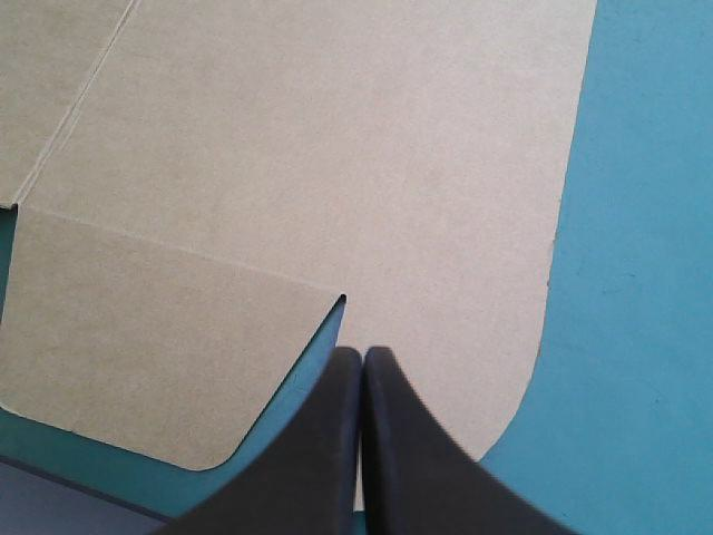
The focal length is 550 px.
Distance of pixel (416, 18) from the lens? Use inches. Reply in plain English. -> Around 13.7 inches.
I need to know: is pixel (271, 295) over 17 inches from the camera? -> no
How far is pixel (42, 169) from me, looking through this camera? Use inches. Reply in plain English. -> Roughly 11.9 inches.
Estimate the distance that separates pixel (42, 169) and pixel (426, 254). Use inches. Reply in plain English. -> Close to 8.4 inches.
In terms of distance from the camera, does pixel (324, 430) exceed pixel (100, 198)? -> no
Measure pixel (100, 198) to pixel (271, 295), straight line. Use inches. Reply in plain English. -> About 4.2 inches.
